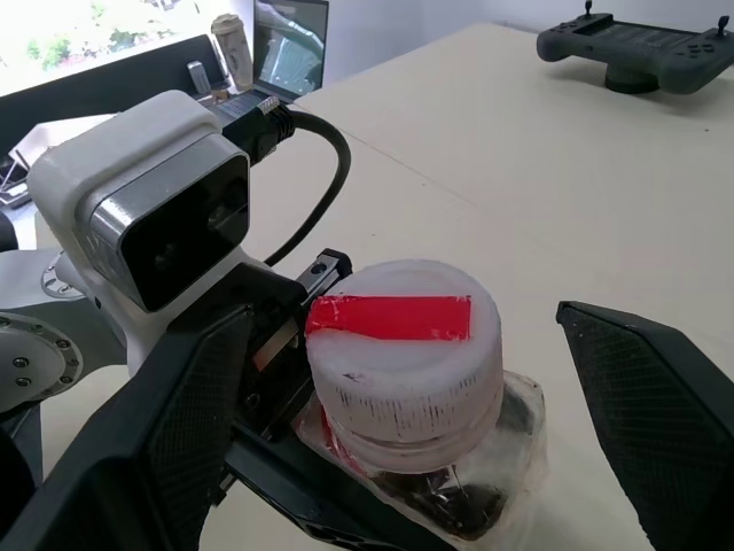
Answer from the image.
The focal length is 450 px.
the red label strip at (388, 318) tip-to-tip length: 1.5 inches
